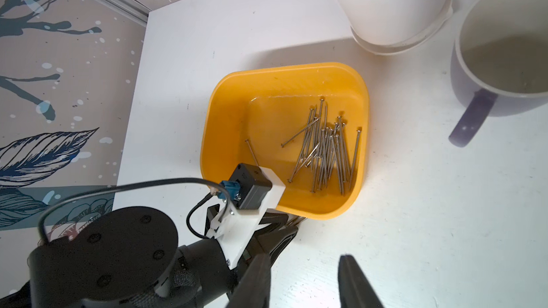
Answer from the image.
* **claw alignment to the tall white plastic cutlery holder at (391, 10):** right: 3.0 inches, then up: 3.7 inches
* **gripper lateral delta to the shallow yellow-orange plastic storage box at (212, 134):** left: 5.5 inches
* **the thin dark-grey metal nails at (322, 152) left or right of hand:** right
